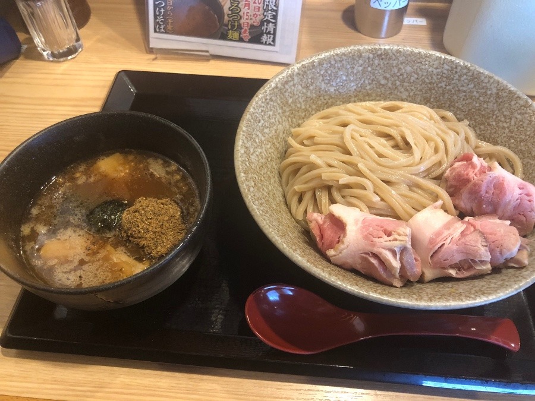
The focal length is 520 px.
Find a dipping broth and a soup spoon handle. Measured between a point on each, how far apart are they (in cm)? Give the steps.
Dipping broth: at (78, 198), depth ≈ 34.7 cm
Soup spoon handle: at (444, 327), depth ≈ 31.2 cm
Offset across the image ≈ 24.7 cm
Depth offset = 34.7 − 31.2 = 3.5 cm
Distance = √(offset across the image² + depth offset²) = √(24.7² + 3.5²) = 24.9 cm
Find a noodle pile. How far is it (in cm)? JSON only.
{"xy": [378, 158], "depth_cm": 36.5}
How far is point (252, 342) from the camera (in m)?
0.316
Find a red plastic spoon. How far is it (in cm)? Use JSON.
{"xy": [345, 327], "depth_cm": 31.7}
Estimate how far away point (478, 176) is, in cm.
32.6
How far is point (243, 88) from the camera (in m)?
0.460
